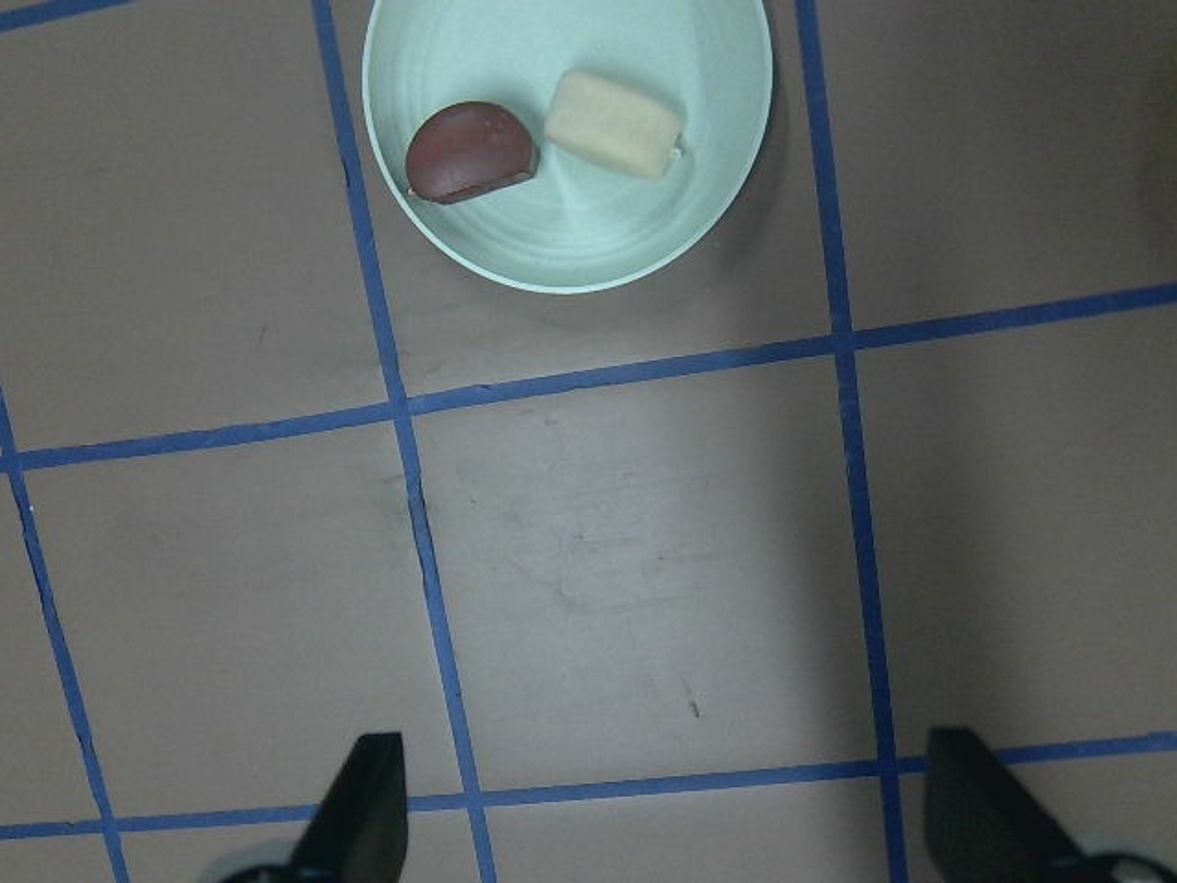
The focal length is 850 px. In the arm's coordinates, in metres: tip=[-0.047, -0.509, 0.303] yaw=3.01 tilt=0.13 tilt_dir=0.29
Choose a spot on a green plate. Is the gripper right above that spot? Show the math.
Green plate: at (578, 229)
Spot straight below the gripper: (684, 461)
Error right in the image ≈ -0.055 m
Error up in the image ≈ 0.123 m
Image right, in the arm's axes = (cos(yaw), sin(yaw)) = (cos(3.01), sin(3.01)) = (-0.991, 0.131)
Image up, in the arm's axes = (-sin(yaw), cos(yaw)) = (-0.131, -0.991)
Move = error right × image right + error up × image up = -0.055 × (-0.991, 0.131) + 0.123 × (-0.131, -0.991) = (0.038, -0.129) m
New position = tip + move = (-0.047, -0.509) + (0.038, -0.129) = (-0.009, -0.638) m
Length of the move = √(0.038² + (-0.129)²) = 0.134 m
Lined up (within 0.02 m)? 0.134 ≥ 0.02, so no
